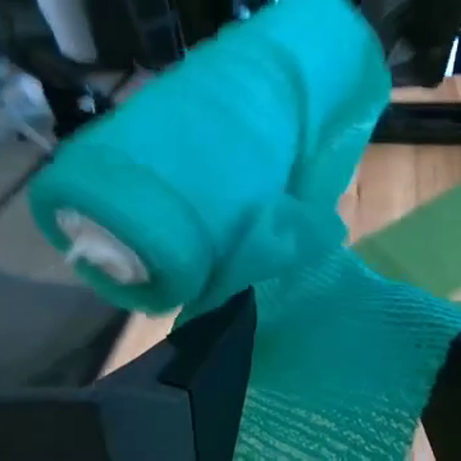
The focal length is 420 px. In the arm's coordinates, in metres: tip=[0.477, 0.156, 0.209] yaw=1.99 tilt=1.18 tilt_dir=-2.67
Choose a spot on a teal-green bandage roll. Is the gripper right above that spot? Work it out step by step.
Teal-green bandage roll: pixel (217, 141)
Going straight down, the gripper lands: below the image
Error right in the image ≈ -0.021 m
Error up in the image ≈ 0.012 m
Image right, in the arm's axes = (cos(yaw), sin(yaw)) = (cos(1.99), sin(1.99)) = (-0.407, 0.913)
Image up, in the arm's axes = (-sin(yaw), cos(yaw)) = (-0.913, -0.407)
Move = error right × image right + error up × image up = -0.021 × (-0.407, 0.913) + 0.012 × (-0.913, -0.407) = (-0.002, -0.024) m
New position = tip + move = (0.477, 0.156) + (-0.002, -0.024) = (0.475, 0.132) m
Distance to move = √((-0.002)² + (-0.024)²) = 0.024 m
Lined up (within 0.02 m)? 0.024 ≥ 0.02, so no
